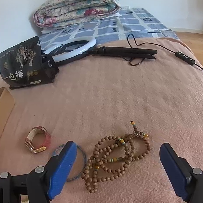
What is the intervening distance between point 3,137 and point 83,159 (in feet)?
0.836

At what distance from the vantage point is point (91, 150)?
0.219m

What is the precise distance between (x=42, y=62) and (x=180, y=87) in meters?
0.371

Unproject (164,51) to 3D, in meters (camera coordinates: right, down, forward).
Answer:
(0.206, -0.171, 0.392)

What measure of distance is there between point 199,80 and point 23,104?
1.632 ft

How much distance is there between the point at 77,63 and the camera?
0.443 m

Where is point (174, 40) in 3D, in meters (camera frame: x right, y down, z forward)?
(0.286, -0.254, 0.444)

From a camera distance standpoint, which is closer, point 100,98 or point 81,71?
point 100,98

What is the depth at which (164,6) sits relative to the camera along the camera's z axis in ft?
3.699

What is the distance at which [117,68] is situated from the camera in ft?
1.213

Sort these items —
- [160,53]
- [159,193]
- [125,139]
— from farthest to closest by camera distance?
[160,53] → [125,139] → [159,193]

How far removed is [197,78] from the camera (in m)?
0.283

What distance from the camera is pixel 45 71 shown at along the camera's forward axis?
366 mm

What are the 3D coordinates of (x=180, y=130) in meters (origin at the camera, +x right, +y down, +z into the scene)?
(0.138, 0.051, 0.204)

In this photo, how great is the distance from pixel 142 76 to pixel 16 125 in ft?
1.176

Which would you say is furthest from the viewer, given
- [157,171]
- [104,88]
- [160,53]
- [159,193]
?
[160,53]

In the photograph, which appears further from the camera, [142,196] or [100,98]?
[100,98]

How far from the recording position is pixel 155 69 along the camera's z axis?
33.4 centimetres

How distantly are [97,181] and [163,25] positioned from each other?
0.826 m

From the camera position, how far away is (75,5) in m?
0.860

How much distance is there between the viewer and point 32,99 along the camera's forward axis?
14.26 inches

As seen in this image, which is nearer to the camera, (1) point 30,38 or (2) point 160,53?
(2) point 160,53

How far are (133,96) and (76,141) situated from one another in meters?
0.153
